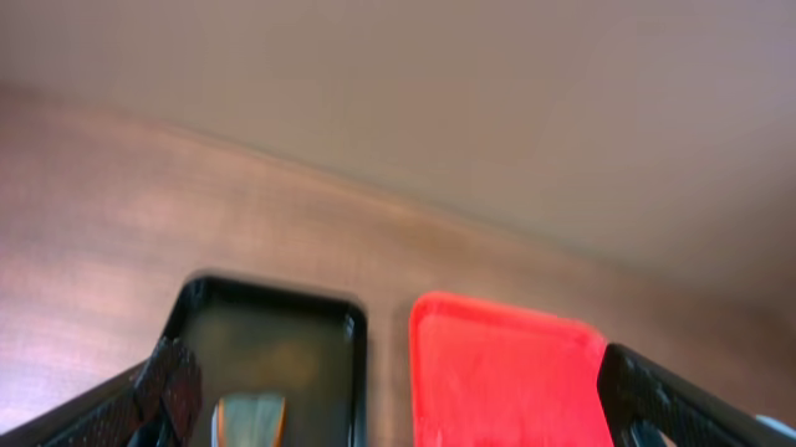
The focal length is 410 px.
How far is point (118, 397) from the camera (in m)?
0.07
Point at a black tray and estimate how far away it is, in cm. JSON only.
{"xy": [268, 348], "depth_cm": 40.0}
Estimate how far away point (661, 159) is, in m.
0.61
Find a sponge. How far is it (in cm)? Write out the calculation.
Pixel: (250, 416)
Opposite edges: (213, 420), (282, 420)
Size in pixels = 282 - 213 = 69 px
Real size ≈ 5.5 cm
Distance = focal length · real size / size in pixels = 410 · 5.5 / 69 = 32.7 cm
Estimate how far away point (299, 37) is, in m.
0.51
